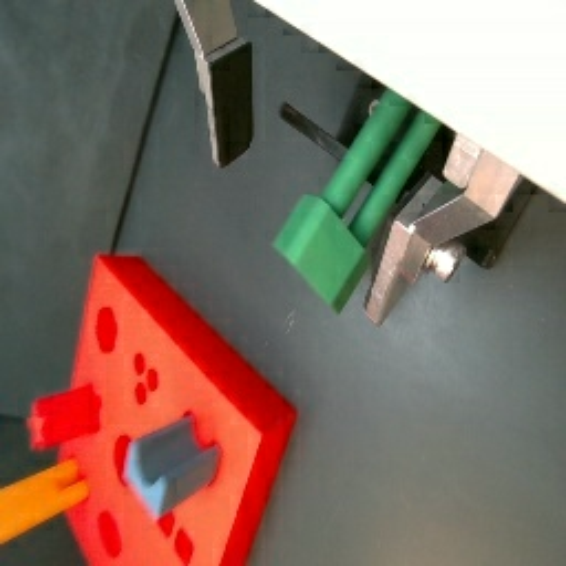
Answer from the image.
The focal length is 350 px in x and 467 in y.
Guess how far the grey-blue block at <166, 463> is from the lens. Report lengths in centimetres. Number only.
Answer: 24.6
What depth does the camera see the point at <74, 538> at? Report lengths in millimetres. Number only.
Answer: 409
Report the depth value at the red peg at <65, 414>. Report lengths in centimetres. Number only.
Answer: 32.4
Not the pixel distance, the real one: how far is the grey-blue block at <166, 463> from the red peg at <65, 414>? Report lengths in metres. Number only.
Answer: 0.144
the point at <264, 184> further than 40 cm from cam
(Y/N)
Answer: N
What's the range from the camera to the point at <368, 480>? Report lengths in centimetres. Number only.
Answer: 24.7
